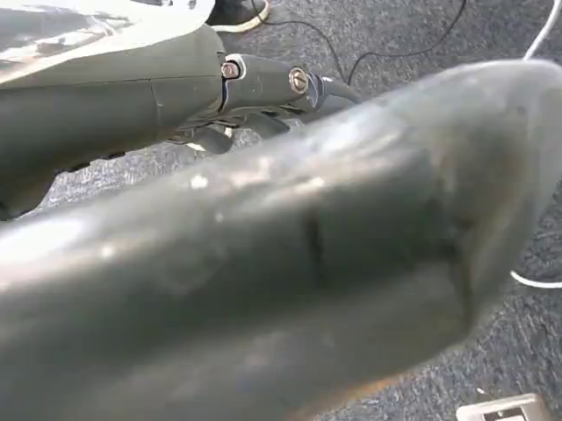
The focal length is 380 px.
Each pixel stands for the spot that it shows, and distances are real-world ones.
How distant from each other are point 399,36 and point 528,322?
583 mm

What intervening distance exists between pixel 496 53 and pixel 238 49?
52.8 centimetres

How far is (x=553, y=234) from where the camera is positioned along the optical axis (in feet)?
1.850

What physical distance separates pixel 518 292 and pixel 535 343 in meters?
0.068

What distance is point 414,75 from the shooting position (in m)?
0.739

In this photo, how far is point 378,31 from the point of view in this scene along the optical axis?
2.647 feet

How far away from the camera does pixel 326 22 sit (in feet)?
2.789

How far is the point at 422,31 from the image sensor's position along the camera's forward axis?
781mm

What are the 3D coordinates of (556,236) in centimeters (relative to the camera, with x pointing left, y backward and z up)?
(-40.0, -56.2, -3.8)

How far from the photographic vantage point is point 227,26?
914mm

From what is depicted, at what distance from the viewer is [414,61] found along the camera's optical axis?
0.754 meters

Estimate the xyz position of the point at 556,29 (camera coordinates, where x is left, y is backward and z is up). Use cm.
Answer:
(-50.7, -71.5, 33.5)

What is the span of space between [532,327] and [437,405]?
167mm

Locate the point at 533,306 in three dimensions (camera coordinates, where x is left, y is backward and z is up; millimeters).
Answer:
(-347, -531, -133)

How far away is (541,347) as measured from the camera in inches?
20.07

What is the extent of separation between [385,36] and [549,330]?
61.0 centimetres

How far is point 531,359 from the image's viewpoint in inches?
19.94
